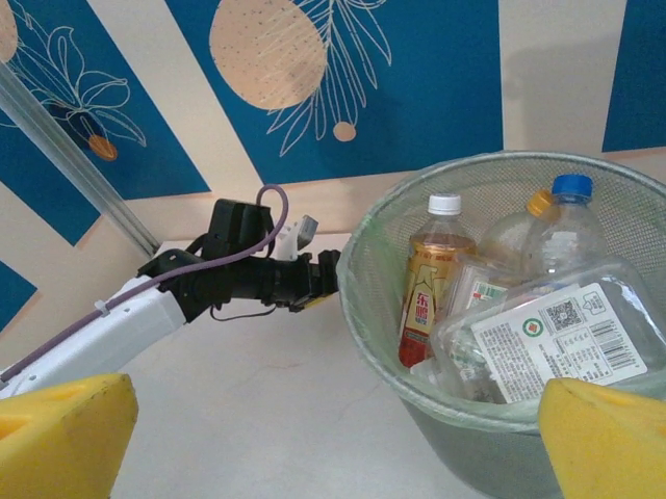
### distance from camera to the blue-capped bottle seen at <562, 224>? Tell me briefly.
0.344 meters, roughly.

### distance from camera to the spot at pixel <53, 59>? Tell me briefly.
0.672 meters, roughly.

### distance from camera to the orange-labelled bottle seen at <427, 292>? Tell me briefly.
0.395 meters, roughly.

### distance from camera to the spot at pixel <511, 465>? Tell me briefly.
0.315 meters, roughly.

